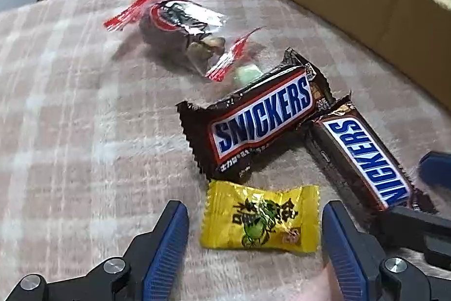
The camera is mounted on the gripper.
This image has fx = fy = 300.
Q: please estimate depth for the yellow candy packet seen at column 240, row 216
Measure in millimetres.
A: ~115 millimetres
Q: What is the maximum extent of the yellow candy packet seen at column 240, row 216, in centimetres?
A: ~4.6 centimetres
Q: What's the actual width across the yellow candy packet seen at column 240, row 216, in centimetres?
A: ~2.4 centimetres
